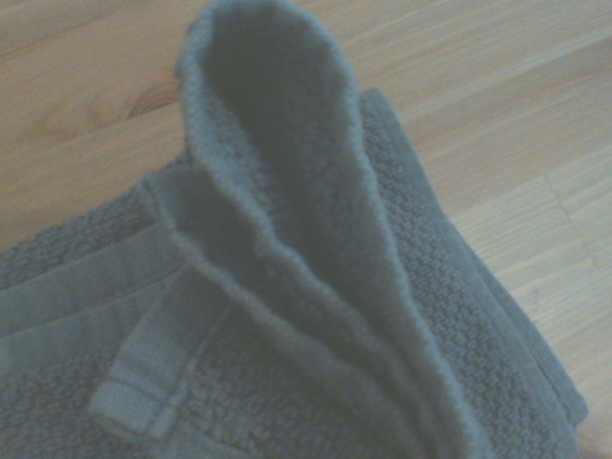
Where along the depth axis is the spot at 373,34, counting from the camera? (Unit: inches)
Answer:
12.1 in.
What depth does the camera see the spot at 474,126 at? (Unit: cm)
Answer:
30.5 cm.
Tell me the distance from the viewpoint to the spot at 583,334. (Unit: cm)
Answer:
29.1 cm.
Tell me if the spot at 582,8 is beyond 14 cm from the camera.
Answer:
Yep.
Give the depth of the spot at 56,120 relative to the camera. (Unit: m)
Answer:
0.270 m.
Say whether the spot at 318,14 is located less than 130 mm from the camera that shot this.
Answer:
Nope.
